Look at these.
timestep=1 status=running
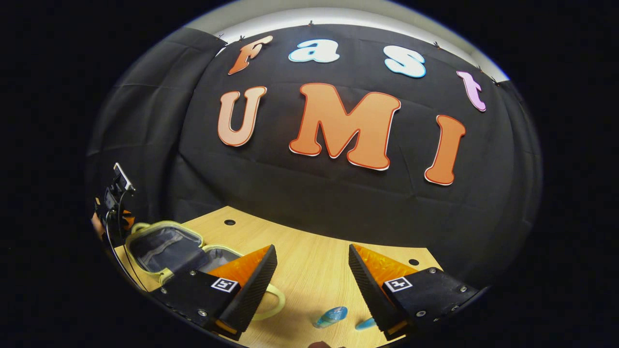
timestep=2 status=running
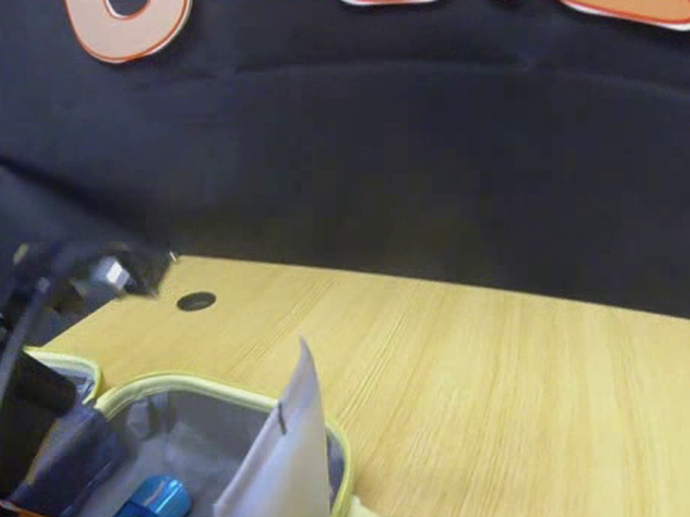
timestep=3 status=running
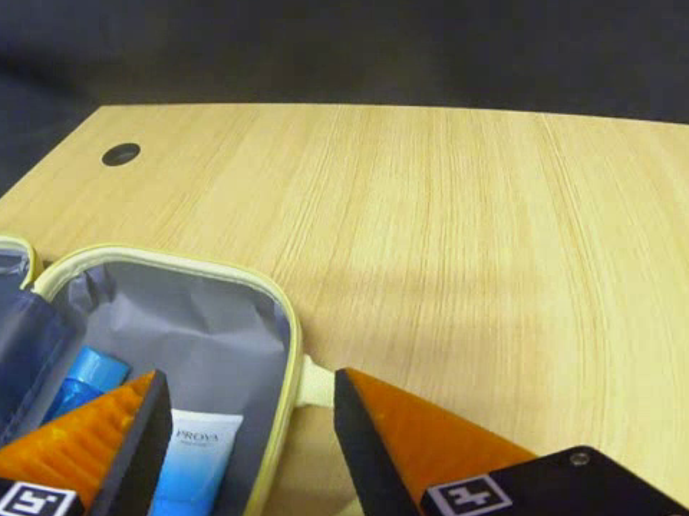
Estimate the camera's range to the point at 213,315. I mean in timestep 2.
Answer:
The camera is 0.589 m from the point at 213,315.
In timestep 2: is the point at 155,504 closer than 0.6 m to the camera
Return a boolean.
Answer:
true
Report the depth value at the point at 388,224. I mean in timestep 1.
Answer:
0.552 m or so.
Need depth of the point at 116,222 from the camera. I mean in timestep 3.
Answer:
0.453 m.
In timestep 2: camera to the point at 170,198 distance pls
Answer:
0.673 m or so.
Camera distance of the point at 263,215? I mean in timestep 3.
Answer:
0.448 m.
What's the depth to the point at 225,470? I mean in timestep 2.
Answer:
Looks like 0.329 m.
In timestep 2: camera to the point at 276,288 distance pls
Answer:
The depth is 0.644 m.
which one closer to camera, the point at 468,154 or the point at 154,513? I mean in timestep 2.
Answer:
the point at 154,513
